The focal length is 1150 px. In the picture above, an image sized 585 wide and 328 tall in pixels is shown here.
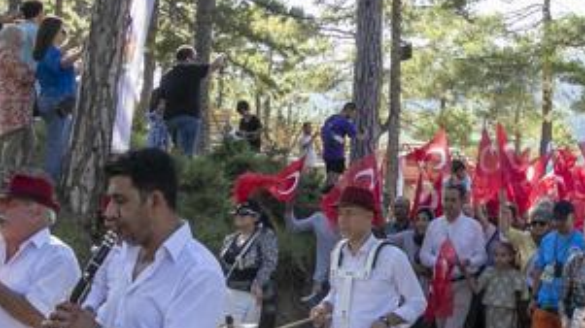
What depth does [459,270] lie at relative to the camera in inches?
440

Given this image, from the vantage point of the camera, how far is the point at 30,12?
12.9 metres

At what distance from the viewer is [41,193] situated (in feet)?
17.2

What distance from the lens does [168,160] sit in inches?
161

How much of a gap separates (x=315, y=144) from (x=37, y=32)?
9637 millimetres

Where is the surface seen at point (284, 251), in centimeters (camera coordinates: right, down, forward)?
(-9, 105, 1376)

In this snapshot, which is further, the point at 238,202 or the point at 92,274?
the point at 238,202

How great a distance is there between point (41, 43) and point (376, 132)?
5134 mm

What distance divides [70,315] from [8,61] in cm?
879

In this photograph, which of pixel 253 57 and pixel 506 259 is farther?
pixel 253 57

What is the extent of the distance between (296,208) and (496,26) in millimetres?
23839

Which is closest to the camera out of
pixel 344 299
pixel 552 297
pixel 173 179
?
pixel 173 179

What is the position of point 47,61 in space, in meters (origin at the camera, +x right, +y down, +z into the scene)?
(-2.65, -1.11, 12.68)

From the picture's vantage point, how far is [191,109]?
53.1ft

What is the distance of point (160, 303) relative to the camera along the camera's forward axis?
3.92 m

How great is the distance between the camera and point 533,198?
50.2 ft

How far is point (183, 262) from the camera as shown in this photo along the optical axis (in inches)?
155

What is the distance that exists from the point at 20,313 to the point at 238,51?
2831 centimetres

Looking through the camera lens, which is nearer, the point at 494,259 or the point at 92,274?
the point at 92,274

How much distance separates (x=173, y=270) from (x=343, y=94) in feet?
114

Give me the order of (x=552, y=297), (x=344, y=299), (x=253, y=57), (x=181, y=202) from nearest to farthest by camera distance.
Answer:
(x=344, y=299)
(x=552, y=297)
(x=181, y=202)
(x=253, y=57)

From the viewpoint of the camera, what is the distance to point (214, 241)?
13.0 meters

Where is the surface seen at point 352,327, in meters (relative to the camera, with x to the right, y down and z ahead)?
(0.36, 0.97, 6.76)
